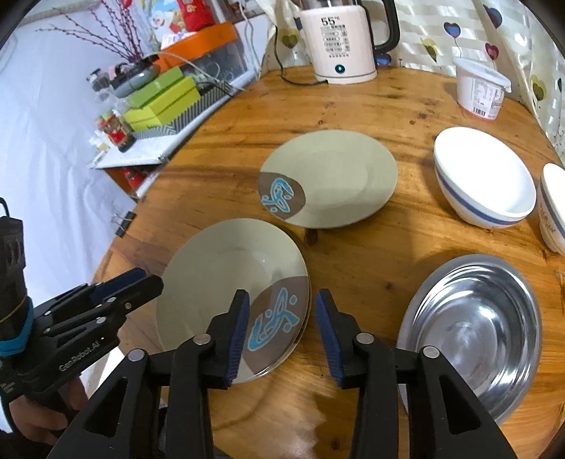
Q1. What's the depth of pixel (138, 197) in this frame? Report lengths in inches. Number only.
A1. 33.9

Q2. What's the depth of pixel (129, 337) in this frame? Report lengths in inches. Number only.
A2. 8.0

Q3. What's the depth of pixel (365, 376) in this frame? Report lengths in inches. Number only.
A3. 2.4

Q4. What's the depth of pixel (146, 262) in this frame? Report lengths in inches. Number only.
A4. 10.2

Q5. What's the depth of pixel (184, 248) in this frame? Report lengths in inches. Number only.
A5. 8.6

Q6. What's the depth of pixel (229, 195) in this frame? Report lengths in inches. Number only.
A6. 10.9

